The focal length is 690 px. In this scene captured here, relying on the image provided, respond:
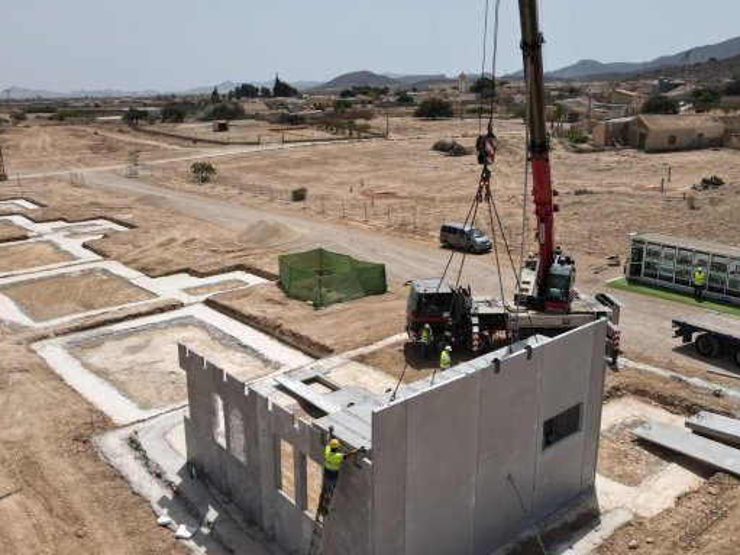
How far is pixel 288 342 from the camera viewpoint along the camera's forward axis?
2248cm

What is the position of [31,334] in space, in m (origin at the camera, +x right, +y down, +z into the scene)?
(-11.56, 1.93, 23.11)

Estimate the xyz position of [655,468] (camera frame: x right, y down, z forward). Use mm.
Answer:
(6205, 4160, 15122)

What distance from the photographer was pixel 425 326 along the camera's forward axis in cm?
2027

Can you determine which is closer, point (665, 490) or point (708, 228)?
point (665, 490)

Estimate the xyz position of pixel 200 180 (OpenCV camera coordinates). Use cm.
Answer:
(-1417, -811, 5704)

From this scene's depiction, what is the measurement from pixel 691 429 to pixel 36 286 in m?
25.0

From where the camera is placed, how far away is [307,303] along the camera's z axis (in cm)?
2574

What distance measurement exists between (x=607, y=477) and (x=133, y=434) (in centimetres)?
1090

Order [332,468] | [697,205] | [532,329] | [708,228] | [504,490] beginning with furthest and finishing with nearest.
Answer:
[697,205]
[708,228]
[532,329]
[504,490]
[332,468]

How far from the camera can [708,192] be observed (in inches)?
1815

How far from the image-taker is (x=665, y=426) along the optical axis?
16465 mm

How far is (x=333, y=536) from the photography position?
35.9 ft

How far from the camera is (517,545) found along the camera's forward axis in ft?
40.6

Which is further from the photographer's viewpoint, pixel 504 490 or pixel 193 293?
pixel 193 293

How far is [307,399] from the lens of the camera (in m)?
16.7

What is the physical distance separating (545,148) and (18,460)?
48.8 ft

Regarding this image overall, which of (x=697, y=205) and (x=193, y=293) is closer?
(x=193, y=293)

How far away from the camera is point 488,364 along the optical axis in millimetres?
11520

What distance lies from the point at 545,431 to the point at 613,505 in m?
2.38

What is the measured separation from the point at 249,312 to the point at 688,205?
28869mm

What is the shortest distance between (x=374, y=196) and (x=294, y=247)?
15.5 metres

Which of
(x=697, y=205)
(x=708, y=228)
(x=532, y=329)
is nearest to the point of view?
(x=532, y=329)
